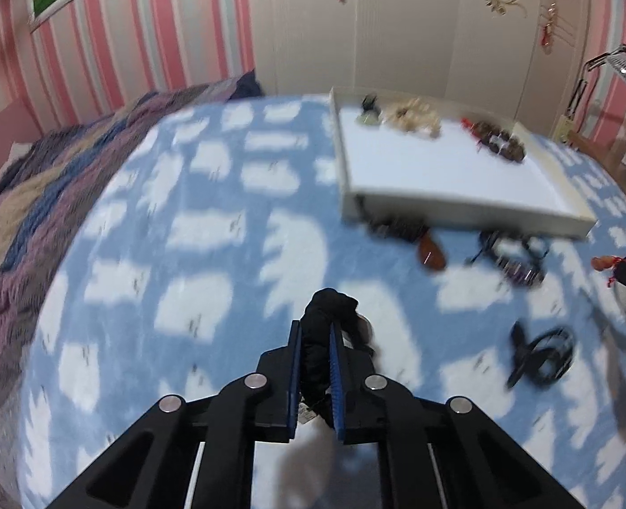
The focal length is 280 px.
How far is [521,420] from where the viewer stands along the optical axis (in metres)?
0.123

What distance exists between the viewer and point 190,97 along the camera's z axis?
3.458 feet

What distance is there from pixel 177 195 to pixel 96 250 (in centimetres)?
10.2

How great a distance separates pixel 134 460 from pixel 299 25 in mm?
1156

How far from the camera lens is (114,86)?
128.5cm

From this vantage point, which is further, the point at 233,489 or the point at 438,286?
the point at 438,286

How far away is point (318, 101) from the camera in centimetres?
38.6

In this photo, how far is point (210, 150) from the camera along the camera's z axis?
0.299m

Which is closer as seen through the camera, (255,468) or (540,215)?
(255,468)

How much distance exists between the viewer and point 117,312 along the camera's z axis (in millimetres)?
172

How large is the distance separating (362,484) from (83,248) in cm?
31.2

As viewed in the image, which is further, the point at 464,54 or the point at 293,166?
the point at 464,54

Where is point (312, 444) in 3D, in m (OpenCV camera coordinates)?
(-0.001, 0.105, 0.127)

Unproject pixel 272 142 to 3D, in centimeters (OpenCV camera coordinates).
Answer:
(-4.8, -13.1, 30.4)

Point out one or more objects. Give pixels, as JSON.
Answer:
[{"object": "black bracelet", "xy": [330, 307]}]

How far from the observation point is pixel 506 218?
21.1cm

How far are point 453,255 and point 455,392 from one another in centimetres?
11.2

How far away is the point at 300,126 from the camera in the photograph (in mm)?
331
